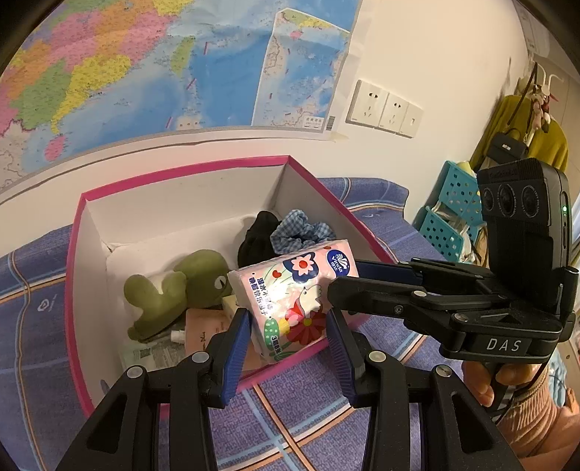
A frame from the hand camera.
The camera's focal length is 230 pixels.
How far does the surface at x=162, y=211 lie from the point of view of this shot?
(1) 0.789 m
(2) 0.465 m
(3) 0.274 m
3
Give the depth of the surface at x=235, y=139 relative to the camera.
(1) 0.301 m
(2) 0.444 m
1
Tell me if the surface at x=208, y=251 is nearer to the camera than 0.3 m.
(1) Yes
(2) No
1
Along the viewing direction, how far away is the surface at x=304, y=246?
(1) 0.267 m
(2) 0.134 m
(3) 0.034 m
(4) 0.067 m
1
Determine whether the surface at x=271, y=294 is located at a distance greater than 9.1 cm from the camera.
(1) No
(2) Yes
2
